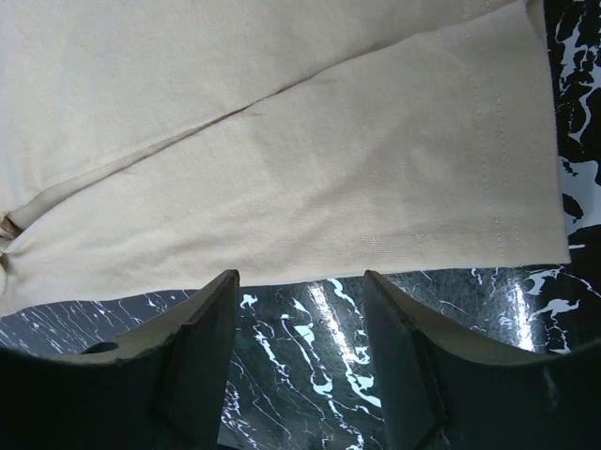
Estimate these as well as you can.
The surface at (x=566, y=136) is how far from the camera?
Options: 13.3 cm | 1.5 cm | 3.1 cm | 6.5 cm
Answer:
13.3 cm
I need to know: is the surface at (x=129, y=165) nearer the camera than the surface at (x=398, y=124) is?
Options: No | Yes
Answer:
No
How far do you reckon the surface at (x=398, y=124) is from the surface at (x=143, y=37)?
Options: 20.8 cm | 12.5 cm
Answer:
12.5 cm
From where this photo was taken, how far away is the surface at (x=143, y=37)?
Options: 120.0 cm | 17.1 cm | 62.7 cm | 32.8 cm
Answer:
17.1 cm
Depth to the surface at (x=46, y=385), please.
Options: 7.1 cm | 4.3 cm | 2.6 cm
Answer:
4.3 cm
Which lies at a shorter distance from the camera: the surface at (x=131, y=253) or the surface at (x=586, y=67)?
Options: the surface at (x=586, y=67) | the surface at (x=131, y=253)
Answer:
the surface at (x=586, y=67)
